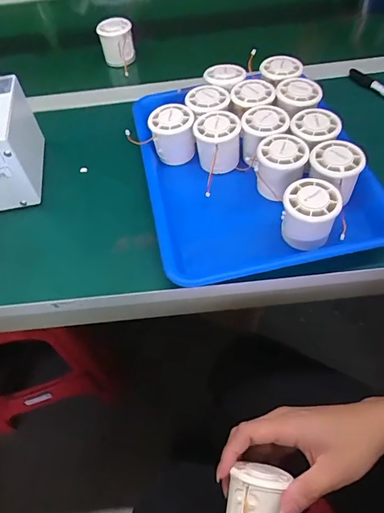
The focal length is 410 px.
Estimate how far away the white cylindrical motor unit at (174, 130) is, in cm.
52.8
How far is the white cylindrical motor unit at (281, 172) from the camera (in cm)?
47.3
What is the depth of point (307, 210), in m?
0.404
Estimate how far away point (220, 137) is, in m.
0.487
